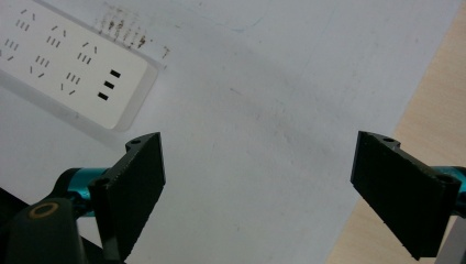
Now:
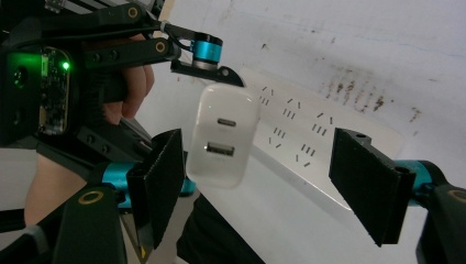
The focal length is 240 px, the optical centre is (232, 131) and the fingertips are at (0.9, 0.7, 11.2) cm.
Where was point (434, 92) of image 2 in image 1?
[178, 36]
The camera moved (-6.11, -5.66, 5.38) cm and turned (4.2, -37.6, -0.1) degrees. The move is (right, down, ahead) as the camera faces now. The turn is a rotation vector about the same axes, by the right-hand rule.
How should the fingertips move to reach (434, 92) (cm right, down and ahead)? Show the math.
In image 1: (178, 36)
Lens distortion: small
Without the rotation = (178, 36) rotated by (-4.2, 37.6, 0.1) degrees = (343, 50)
Shift in x = 343 - 434 = -91 px
Pixels from centre = 343 - 232 = 111 px
Depth = (focal length * move right - pixels from centre * move ahead) / shift = (240 * (-6.11) - 111 * 5.38) / (-91) = (-1466.4 - 597.18) / (-91) = -2063.58 / (-91) = 22.7 cm
Right of the camera ~ 19.3 cm
Down from the camera ~ -3.7 cm
Offset = (right, down, depth) - fingertips = (19.3, -3.7, 22.7) - (0.9, 0.7, 11.2) = (18.4, -4.4, 11.5) cm
Between the fingers? no
